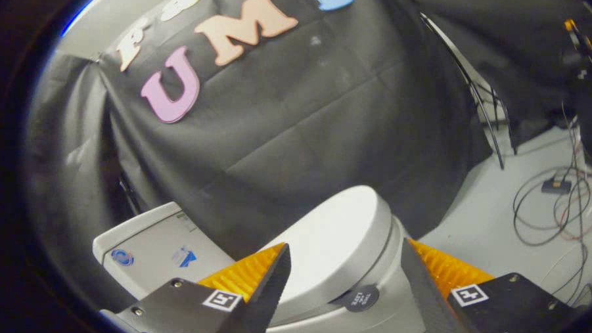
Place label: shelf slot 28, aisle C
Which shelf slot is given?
The shelf slot given is 28.
Work out which of the light floor at (478, 215) and the surface at (178, 241) is closer to the camera. Tell me briefly.
Looks like the surface at (178, 241).
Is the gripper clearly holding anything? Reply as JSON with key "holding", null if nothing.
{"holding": null}
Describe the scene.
A gripper with two orange-padded fingers faces a white object that looks like a toilet with its lid down. Behind it hangs a wrinkled black cloth with pastel letters, including a purple U and an orange M. Loose cables lie on the light floor to the right.
depth from camera for the surface at (436, 23)
Round it. Tell me briefly.
Approximately 64 cm.
Estimate the distance that separates the surface at (371, 43) and the surface at (267, 123). Round it. Tell me briefly.
53 cm or so.
40 cm: is the black cloth wall at (314, 110) farther than that from the camera?
Yes.
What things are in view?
There is a white toilet-like object, a black cloth backdrop with colored letters, some cables on a light floor, and two gripper fingers with orange pads.
